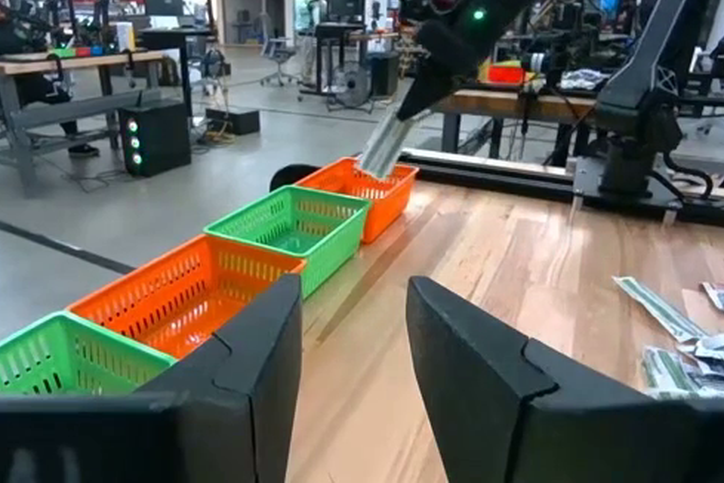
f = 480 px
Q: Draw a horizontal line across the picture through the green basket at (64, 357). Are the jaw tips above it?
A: yes
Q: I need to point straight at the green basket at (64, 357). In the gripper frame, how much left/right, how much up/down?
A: left: 7.2 inches, then down: 5.6 inches
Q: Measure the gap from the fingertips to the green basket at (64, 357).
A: 11.4 inches
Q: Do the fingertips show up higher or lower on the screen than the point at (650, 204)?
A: lower
